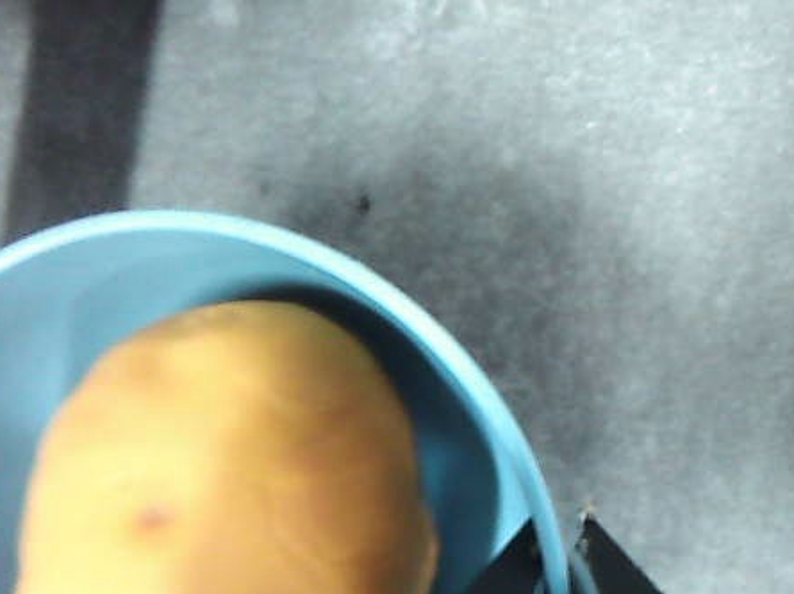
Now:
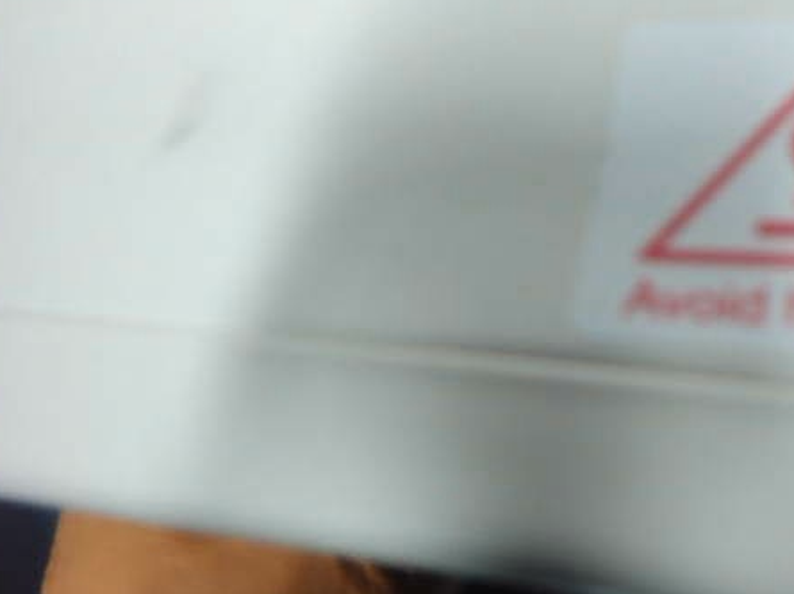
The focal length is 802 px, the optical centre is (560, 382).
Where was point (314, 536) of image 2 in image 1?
out of view
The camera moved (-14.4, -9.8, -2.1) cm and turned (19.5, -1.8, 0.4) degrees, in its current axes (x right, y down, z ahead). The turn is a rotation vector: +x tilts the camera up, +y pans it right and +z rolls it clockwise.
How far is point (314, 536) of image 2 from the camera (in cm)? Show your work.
Match in image 1: out of view, so can't triangulate
Estimated depth: about 6.9 cm
